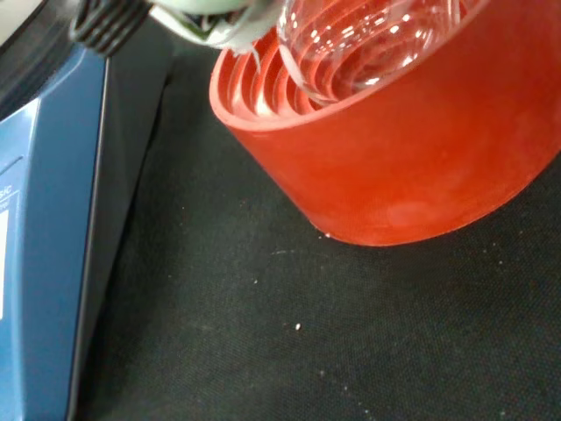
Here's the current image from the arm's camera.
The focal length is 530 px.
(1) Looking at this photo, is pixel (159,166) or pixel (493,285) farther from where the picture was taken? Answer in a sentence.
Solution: Pixel (159,166) is deeper.
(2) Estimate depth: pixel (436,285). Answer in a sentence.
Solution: The camera is 13.2 cm from pixel (436,285).
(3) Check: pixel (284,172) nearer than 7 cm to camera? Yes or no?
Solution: no
